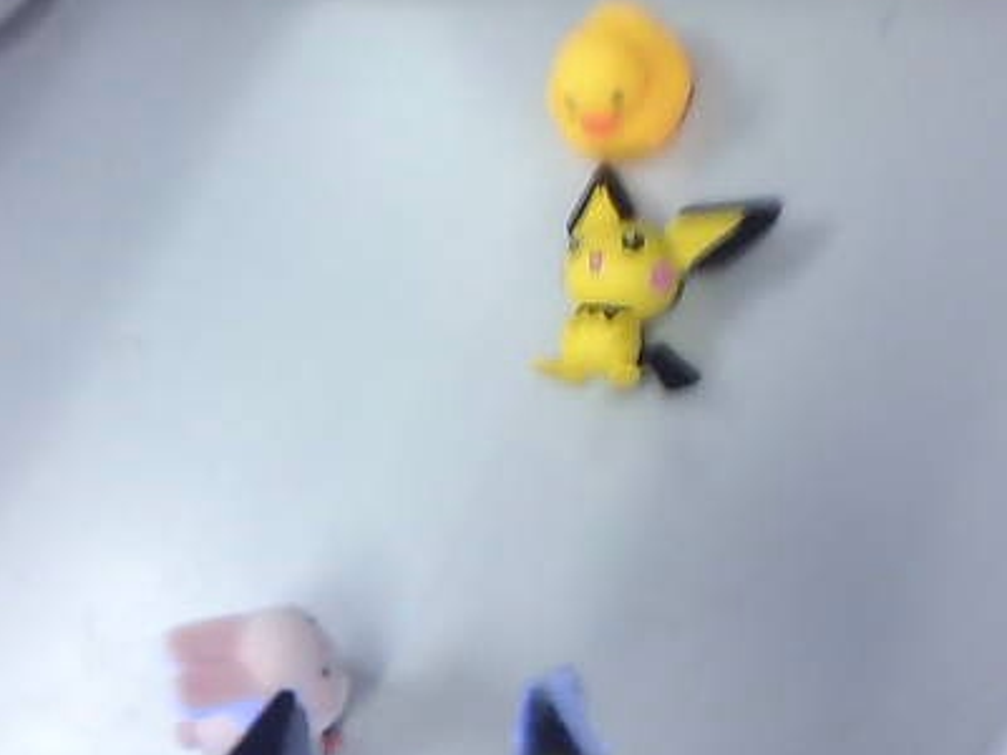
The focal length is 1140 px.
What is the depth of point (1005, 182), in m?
0.308
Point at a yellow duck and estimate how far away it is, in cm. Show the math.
Location: (623, 76)
Edges: (566, 138), (671, 33)
Size in pixels = √((671 - 566)² + (138 - 33)²) = 148 px
Actual size ≈ 4.2 cm
Depth = focal length × actual size / size in pixels = 1140 × 4.2 / 148 = 32.4 cm
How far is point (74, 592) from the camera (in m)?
0.360
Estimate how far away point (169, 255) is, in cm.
40.8
